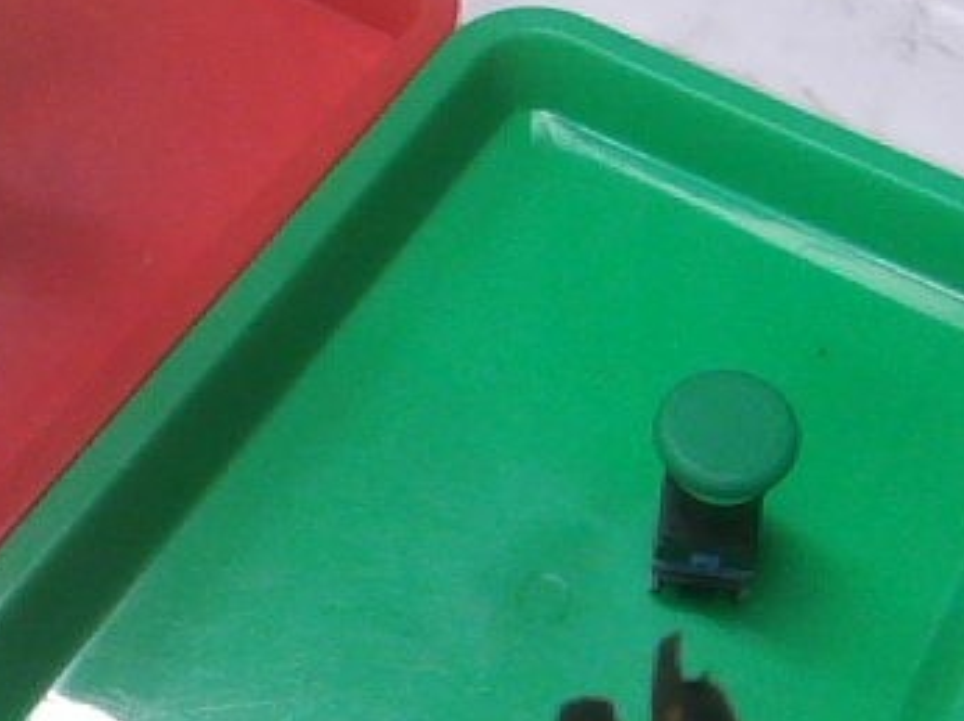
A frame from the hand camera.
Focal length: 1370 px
Q: Someone sees this photo reflected in a mirror. Which half, right or left, should they look at to find the part of the red tray at pixel column 143, row 40?
A: right
Q: If the robot grabbed at the view's centre and missed the red tray at pixel column 143, row 40, on which side of the red tray at pixel column 143, row 40 did that attempt land, right or left?
A: right
Q: Is the green button at pixel column 725, row 430 neither left of the centre nor in the exact middle of the photo?
A: yes
Q: Suppose the right side of the image were blacked out. Would the part of the green tray at pixel column 243, row 697 be hidden?
A: no
